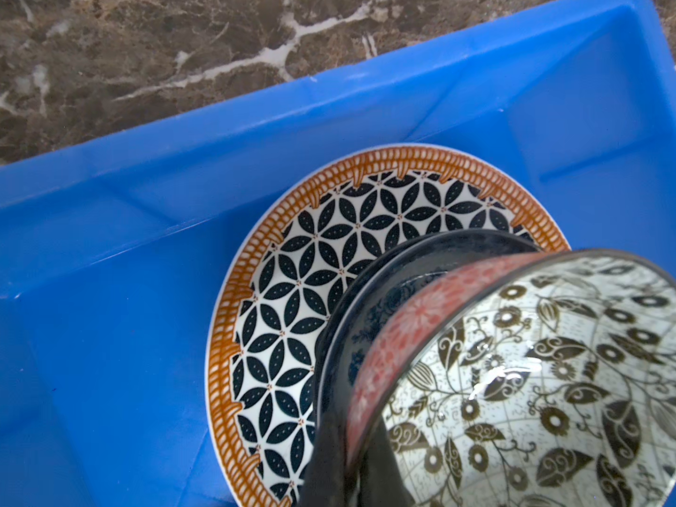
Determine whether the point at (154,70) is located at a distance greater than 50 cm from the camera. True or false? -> false
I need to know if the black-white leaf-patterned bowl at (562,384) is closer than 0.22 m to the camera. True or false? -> true
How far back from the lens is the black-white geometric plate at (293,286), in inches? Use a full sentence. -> Seen from the camera, the black-white geometric plate at (293,286) lies at a depth of 6.7 in.
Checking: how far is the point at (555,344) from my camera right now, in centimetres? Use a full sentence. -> In camera coordinates, the point at (555,344) has a depth of 12.3 cm.
